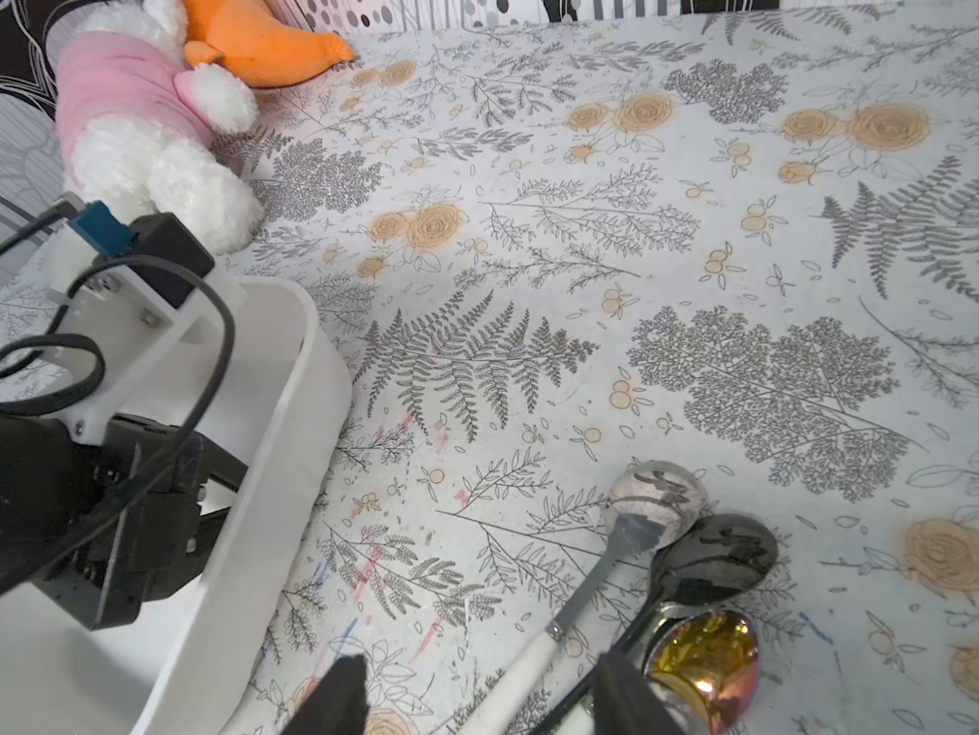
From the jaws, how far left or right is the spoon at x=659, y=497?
right by 3.3in
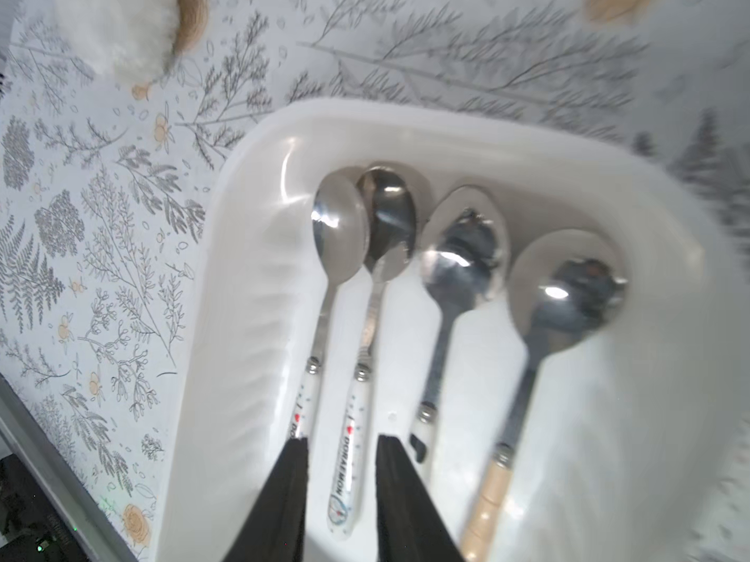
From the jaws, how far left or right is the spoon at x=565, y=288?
right by 3.1in
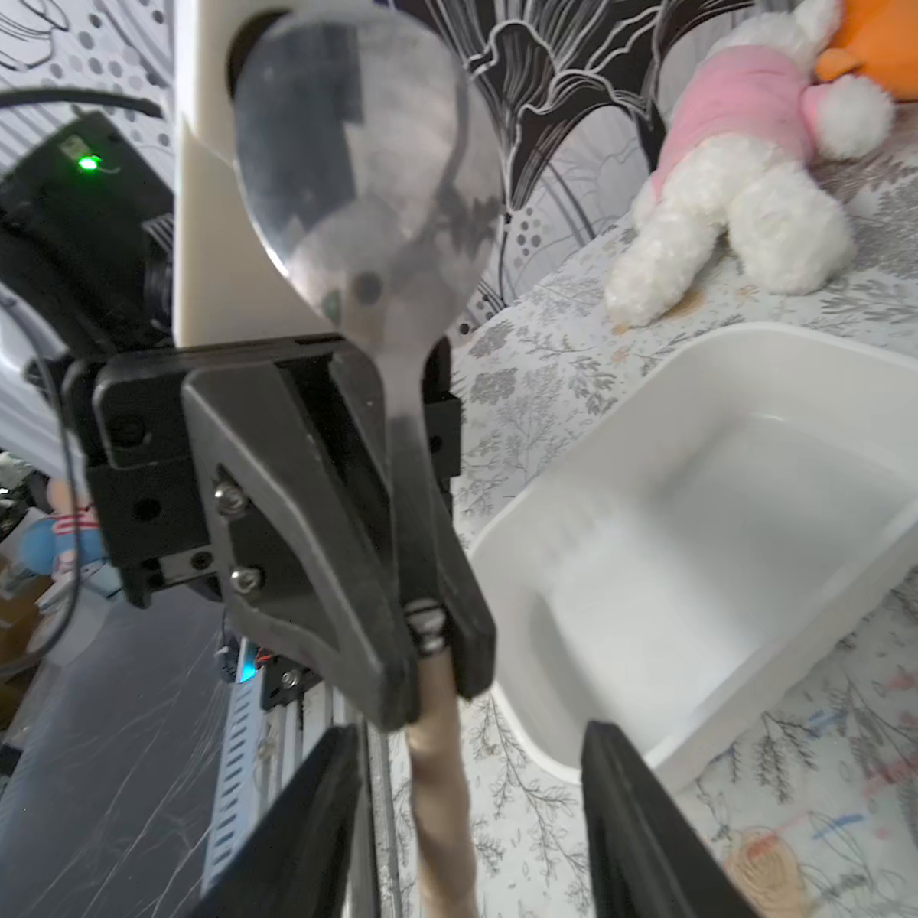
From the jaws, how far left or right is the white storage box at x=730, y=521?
right by 6.0in
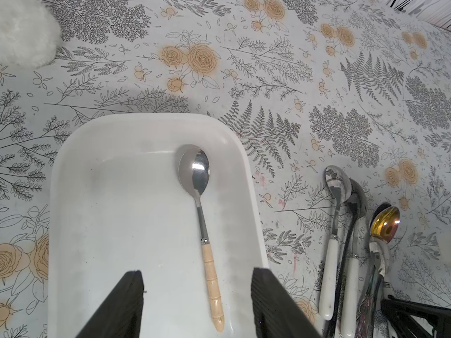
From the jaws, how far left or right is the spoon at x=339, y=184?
right by 7.9in
